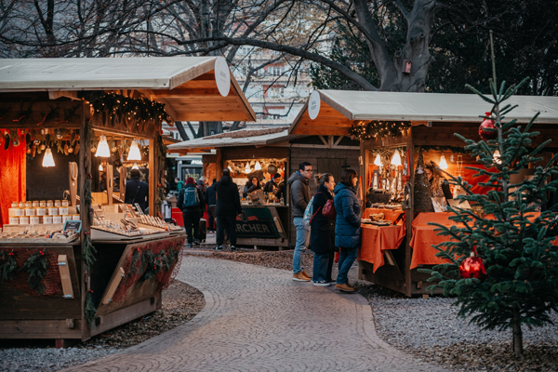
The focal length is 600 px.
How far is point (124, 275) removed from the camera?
6547 millimetres

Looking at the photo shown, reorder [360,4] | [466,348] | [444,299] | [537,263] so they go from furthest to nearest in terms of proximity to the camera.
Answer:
[360,4], [444,299], [466,348], [537,263]

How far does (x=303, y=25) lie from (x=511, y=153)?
71.9ft

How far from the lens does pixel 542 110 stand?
9156mm

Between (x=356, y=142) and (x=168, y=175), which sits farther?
(x=168, y=175)

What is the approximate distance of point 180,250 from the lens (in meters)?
8.42

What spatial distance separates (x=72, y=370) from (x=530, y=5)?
15.0 metres

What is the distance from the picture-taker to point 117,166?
1073 centimetres

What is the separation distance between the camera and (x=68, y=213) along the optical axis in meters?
6.63

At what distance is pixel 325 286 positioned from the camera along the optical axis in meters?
10.1

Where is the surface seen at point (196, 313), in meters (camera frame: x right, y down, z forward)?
(-1.11, 1.73, 8.06)

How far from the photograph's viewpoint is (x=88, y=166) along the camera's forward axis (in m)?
6.39

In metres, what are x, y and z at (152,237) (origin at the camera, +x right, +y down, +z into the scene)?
(-1.52, 0.62, 7.16)

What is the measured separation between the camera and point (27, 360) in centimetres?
567

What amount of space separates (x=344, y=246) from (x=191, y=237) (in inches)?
333

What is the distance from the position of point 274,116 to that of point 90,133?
149 feet

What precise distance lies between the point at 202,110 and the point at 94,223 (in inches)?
137

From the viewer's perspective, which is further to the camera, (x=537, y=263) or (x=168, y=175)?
(x=168, y=175)

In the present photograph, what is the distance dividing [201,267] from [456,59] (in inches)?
459

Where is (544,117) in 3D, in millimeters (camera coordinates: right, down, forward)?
(3791, -976, 8523)

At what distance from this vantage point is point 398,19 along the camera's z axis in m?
19.8

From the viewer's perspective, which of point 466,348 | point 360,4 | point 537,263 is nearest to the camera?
point 537,263

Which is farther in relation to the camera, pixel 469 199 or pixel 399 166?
pixel 399 166
